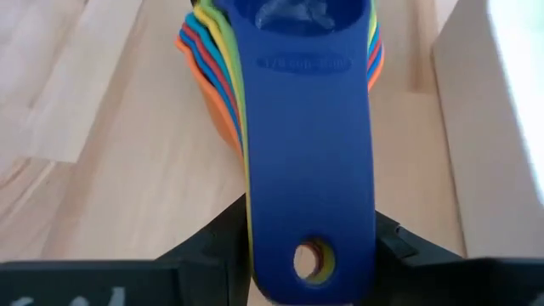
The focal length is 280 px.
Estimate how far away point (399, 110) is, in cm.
18.5
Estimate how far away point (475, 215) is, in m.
0.145
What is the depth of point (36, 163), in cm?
17.7
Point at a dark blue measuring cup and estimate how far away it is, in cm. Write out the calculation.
Location: (301, 36)
Edge pixels: (248, 152), (372, 150)
Size in pixels = √((372 - 248)² + (152 - 150)²) = 124 px
Real size ≈ 3.3 cm
Distance from the camera = focal length · real size / size in pixels = 280 · 3.3 / 124 = 7.5 cm
